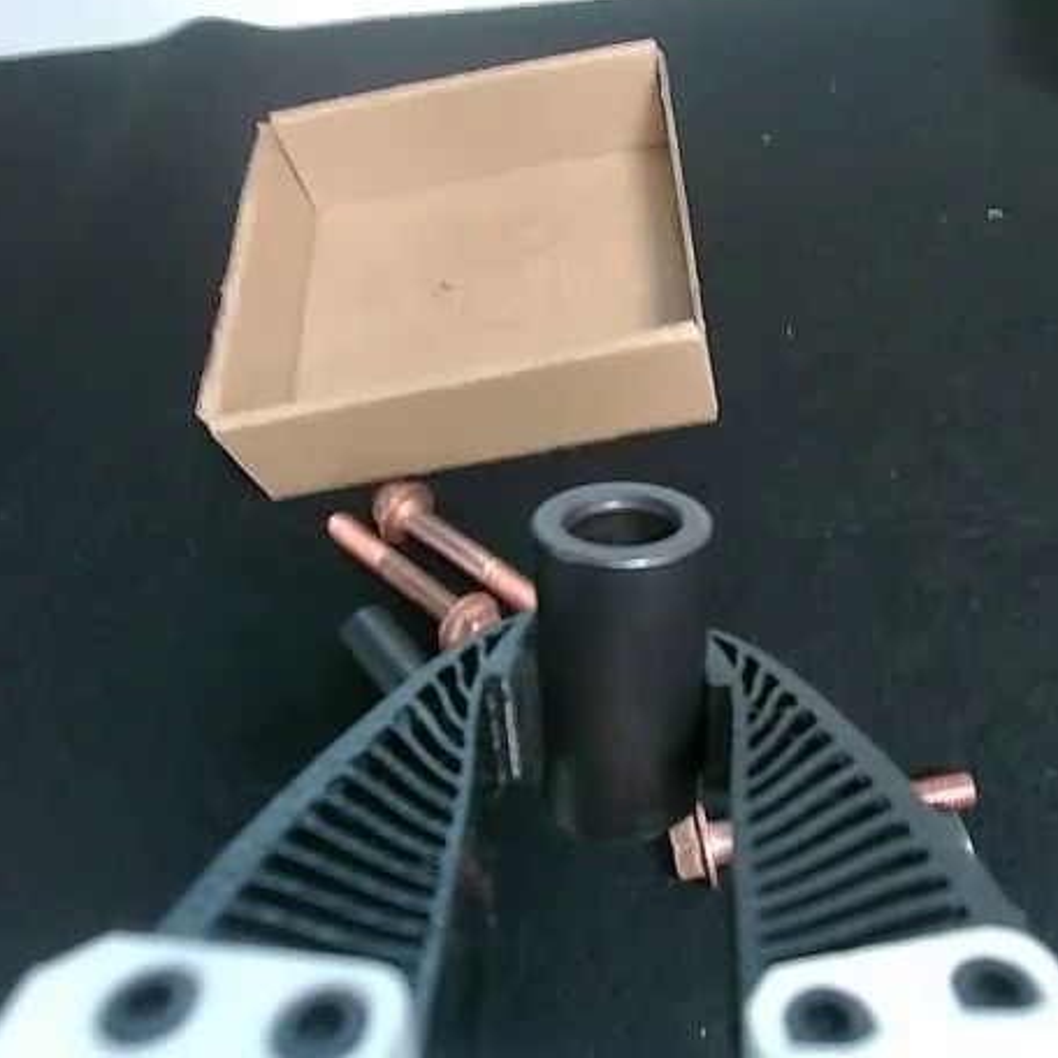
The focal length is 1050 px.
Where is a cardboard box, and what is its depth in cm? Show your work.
Location: (460, 286)
Opposite edges: (218, 312), (688, 229)
Size in the image = sqrt((688 - 218)**2 + (312 - 229)**2) = 477 px
Actual size ~ 16.5 cm
Distance = focal length * actual size / size in the image = 1050 * 16.5 / 477 = 36.3 cm
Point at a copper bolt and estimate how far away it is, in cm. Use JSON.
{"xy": [404, 513], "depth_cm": 32.6}
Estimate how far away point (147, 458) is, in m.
0.37
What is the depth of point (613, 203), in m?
0.40
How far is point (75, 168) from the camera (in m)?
0.48
